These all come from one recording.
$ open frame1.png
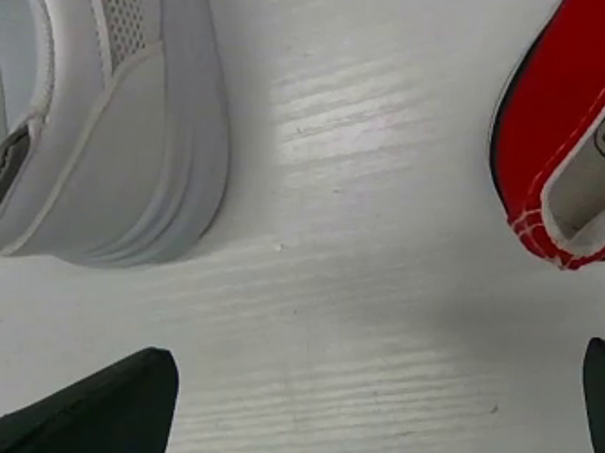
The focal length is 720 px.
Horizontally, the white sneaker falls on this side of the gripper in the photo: left
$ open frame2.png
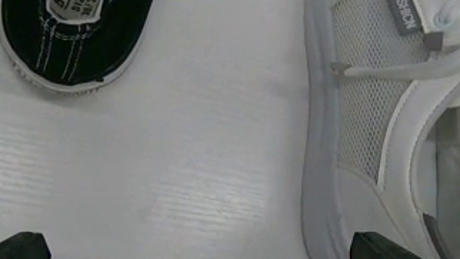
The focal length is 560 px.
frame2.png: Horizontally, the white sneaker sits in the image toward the right.
